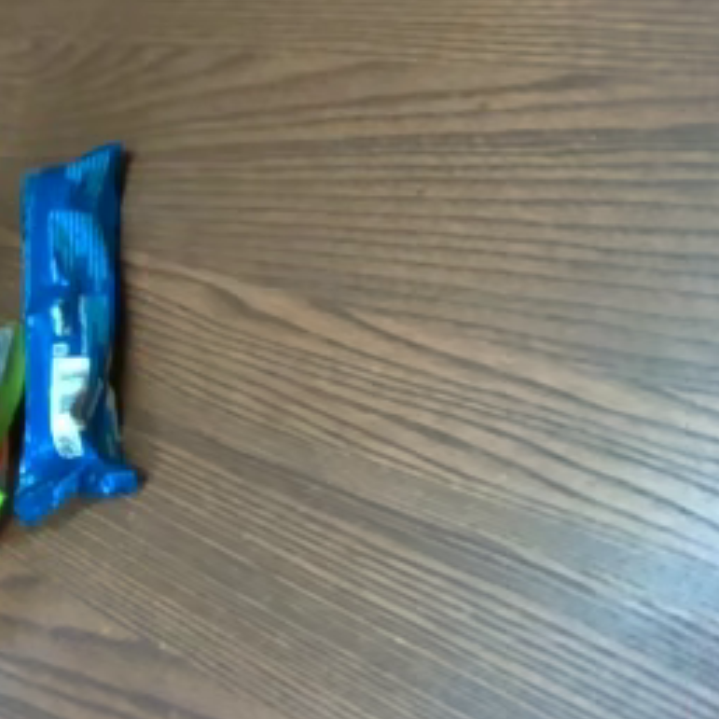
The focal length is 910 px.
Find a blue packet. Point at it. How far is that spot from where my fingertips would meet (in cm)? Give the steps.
Where the fingertips would meet: at (317, 585), depth ≈ 9.5 cm
Blue packet: at (76, 465), depth ≈ 40.4 cm
Ahead = object depth − fingertip depth = 40.4 − 9.5 = 30.9 cm
Right of the fingertips ≈ -10.8 cm
Down from the fingertips ≈ 6.0 cm
Straight-line distance = √(ahead² + right² + down²) = √(30.9² + (-10.8)² + 6.0²) = 33.3 cm
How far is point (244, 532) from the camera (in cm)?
38.6
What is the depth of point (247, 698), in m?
0.36
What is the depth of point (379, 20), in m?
0.44
